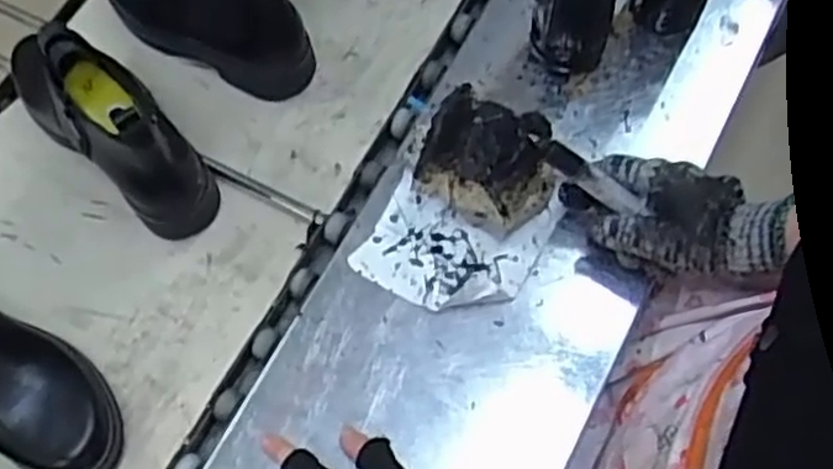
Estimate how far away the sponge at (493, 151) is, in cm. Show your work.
Edge pixels: (423, 138), (554, 191)
Physical span: about 10.8 cm
Apparent span = sqrt((554 - 423)^2 + (191 - 138)^2) = 141 px
Focal length: about 830 px
Distance from the camera = focal length * physical span / apparent span = 830 * 10.8 / 141 = 63.6 cm
